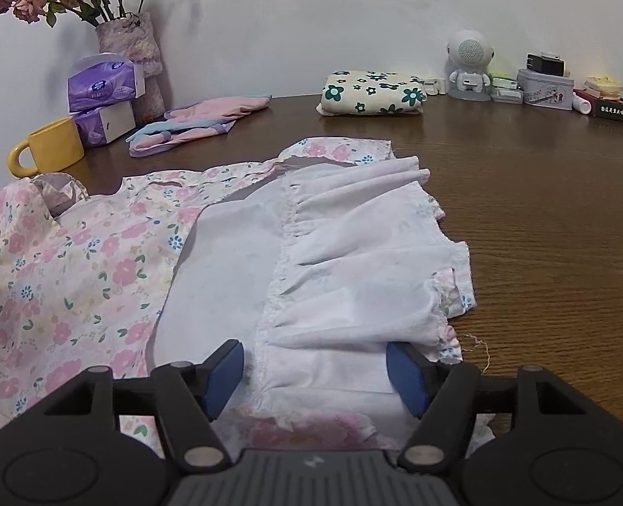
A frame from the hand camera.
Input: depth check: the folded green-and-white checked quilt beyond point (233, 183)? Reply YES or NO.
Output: The camera can't see the folded green-and-white checked quilt from here.
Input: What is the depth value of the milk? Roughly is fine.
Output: I don't see any milk in this image.
Input: More than 30 centimeters between the camera and point (32, 324)? Reply YES or NO.
Output: NO
Input: How far away does point (235, 296) sit from the point where this was shot? Roughly is fine.
Output: About 21 centimeters.
